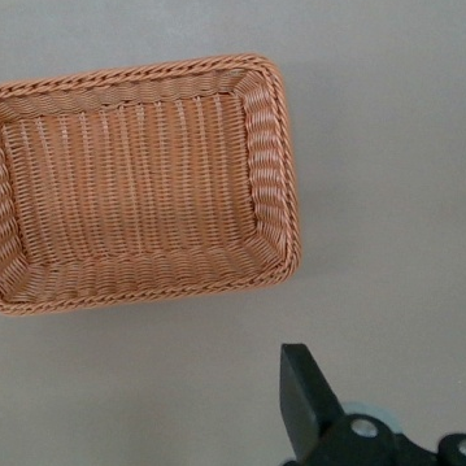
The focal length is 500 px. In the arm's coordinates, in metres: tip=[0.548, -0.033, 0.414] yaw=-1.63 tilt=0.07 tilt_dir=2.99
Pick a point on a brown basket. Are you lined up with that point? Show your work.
Brown basket: at (133, 184)
Going straight down, the gripper lands at: (158, 165)
Error right in the picture ≈ -0.029 m
Error up in the picture ≈ -0.023 m
Picture right, in the arm's axes = (cos(yaw), sin(yaw)) = (cos(-1.63), sin(-1.63)) = (-0.059, -0.998)
Picture up, in the arm's axes = (-sin(yaw), cos(yaw)) = (0.998, -0.059)
Move = error right · picture right + error up · picture up = -0.029 · (-0.059, -0.998) + (-0.023) · (0.998, -0.059) = (-0.021, 0.030) m
Goal = tip + move = (0.548, -0.033) + (-0.021, 0.030) = (0.527, -0.003) m
Distance to move = √((-0.021)² + 0.030²) = 0.037 m
Lined up (within 0.02 m)? 0.037 ≥ 0.02, so no
